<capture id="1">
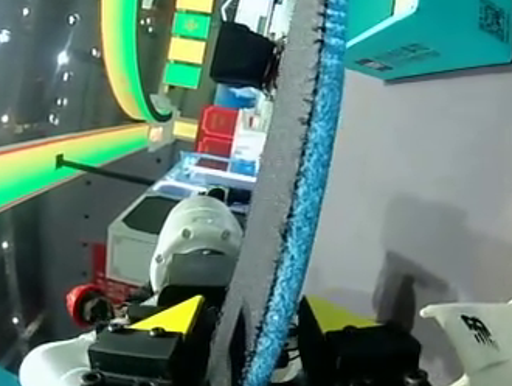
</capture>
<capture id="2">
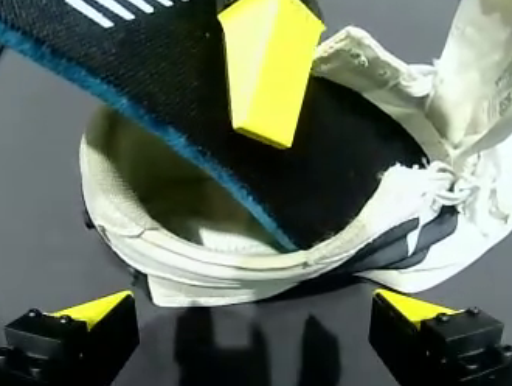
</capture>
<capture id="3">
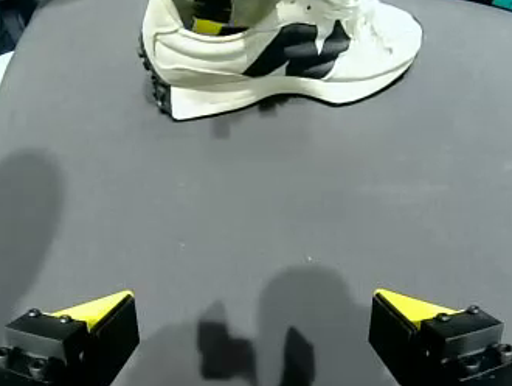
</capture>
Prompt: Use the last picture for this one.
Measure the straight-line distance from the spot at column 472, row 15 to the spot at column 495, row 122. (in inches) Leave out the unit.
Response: 9.4

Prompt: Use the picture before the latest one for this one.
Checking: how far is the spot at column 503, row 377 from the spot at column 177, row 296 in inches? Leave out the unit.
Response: 6.5

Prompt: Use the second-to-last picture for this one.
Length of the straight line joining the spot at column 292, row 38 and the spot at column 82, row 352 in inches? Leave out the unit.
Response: 3.9

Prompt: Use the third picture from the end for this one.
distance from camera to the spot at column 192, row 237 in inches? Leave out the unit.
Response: 10.6

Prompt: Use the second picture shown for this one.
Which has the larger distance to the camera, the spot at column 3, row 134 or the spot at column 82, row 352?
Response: spot at column 3, row 134

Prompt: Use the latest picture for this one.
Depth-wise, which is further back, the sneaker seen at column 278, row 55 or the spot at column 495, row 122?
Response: spot at column 495, row 122

